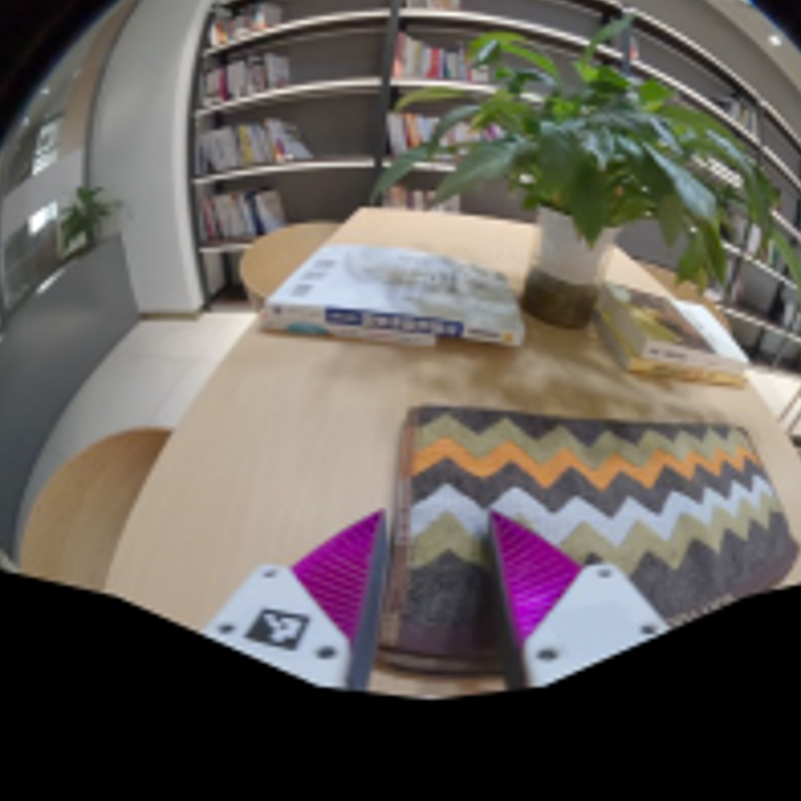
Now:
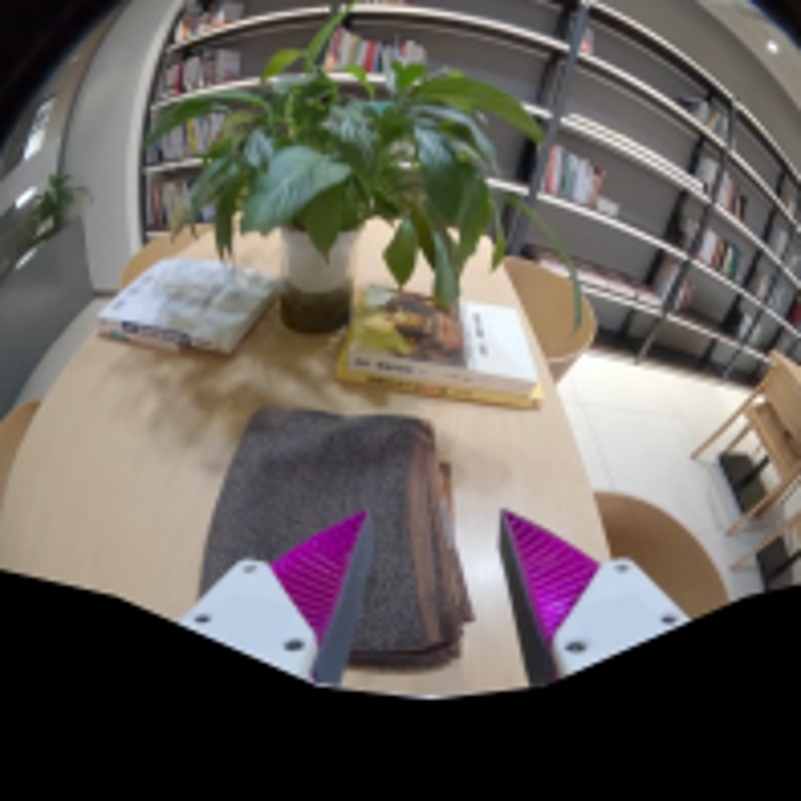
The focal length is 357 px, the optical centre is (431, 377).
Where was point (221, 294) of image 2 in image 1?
[461, 282]
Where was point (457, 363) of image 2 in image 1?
[709, 351]
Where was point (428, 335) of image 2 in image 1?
[679, 327]
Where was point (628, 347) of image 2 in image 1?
hidden
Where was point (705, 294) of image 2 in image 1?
[754, 286]
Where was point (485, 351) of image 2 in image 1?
[714, 340]
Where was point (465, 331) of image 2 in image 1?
[692, 324]
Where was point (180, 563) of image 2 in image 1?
hidden
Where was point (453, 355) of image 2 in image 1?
[702, 344]
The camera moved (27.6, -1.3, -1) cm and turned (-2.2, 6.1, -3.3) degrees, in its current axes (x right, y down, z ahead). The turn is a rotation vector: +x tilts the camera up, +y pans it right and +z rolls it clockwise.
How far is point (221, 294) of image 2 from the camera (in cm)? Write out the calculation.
Match in image 1: (461, 282)
Lens distortion: too large to triangulate
Depth ≈ 40.4 cm
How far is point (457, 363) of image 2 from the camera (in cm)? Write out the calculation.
Match in image 1: (709, 351)
Lens distortion: too large to triangulate
Depth ≈ 37.5 cm
